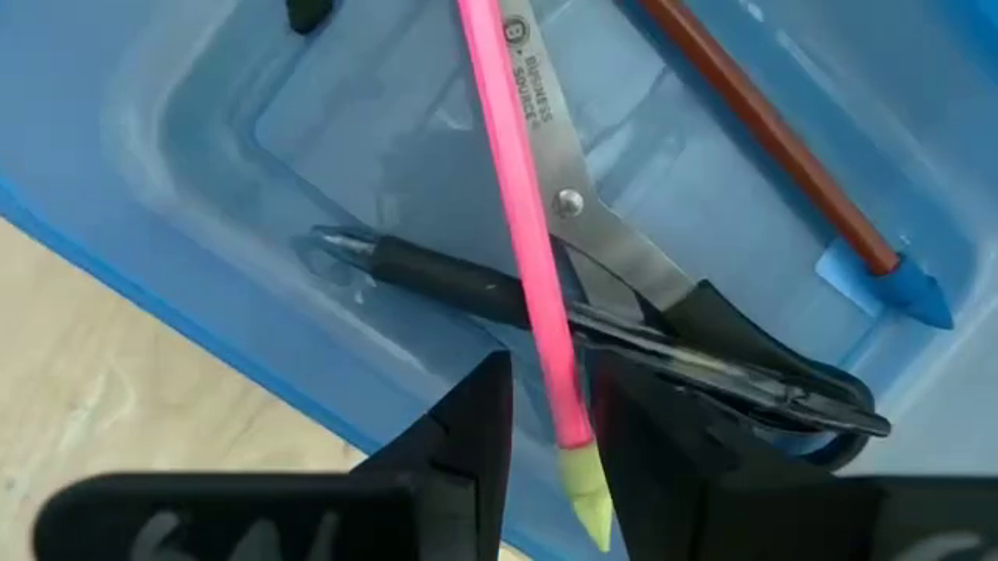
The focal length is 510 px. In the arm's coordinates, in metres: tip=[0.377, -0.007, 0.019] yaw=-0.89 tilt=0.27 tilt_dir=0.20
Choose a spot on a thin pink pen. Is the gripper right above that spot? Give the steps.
Thin pink pen: pixel (583, 480)
Spot straight below the gripper: (550, 367)
Offset right in the picture ≈ 0.006 m
Offset up in the picture ≈ -0.023 m
Picture right, in the arm's axes = (cos(yaw), sin(yaw)) = (cos(-0.89), sin(-0.89)) = (0.629, -0.777)
Picture up, in the arm's axes = (-sin(yaw), cos(yaw)) = (0.777, 0.629)
Move = offset right × picture right + offset up × picture up = 0.006 × (0.629, -0.777) + (-0.023) × (0.777, 0.629) = (-0.014, -0.019) m
Target = tip + move = (0.377, -0.007) + (-0.014, -0.019) = (0.363, -0.026) m
Length of the move = √((-0.014)² + (-0.019)²) = 0.024 m
Lined up (within 0.02 m)? 0.024 ≥ 0.02, so no
